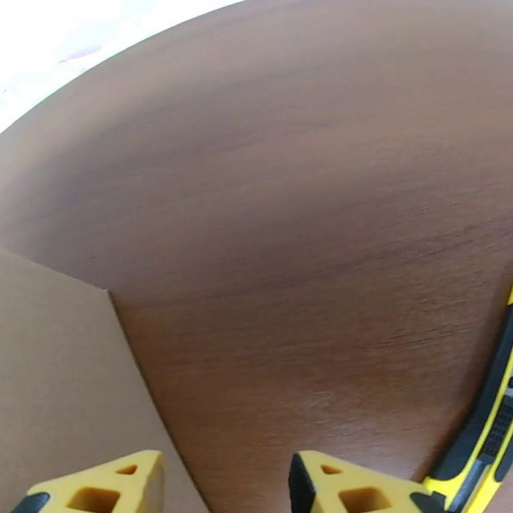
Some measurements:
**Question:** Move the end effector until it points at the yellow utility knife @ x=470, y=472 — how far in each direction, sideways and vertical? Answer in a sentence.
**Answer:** The move is 0.103m to the right and 0.042m down.

